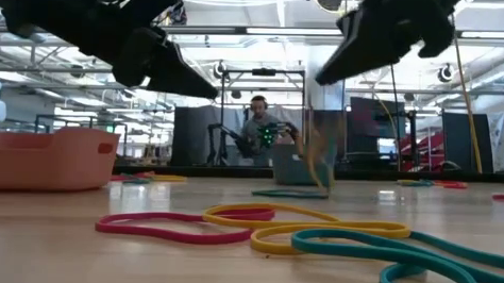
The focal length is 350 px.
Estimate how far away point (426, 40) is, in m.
0.27
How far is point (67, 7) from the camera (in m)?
0.35
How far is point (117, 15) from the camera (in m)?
0.37
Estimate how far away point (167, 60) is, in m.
0.37
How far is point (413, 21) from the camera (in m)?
0.27
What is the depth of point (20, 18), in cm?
34.5
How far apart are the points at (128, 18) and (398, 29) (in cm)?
26.9
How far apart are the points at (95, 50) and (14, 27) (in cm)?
7.4
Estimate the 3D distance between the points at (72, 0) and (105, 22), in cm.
3.6
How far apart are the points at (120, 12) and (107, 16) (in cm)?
1.4
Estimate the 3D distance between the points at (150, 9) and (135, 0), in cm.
1.6
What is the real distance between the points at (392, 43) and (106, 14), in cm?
28.9
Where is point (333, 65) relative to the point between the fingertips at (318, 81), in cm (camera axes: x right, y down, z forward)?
1.3, -1.4, -1.4
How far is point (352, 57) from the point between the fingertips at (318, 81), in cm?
4.1
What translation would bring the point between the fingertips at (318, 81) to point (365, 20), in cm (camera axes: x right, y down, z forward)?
4.0, -5.1, -3.6
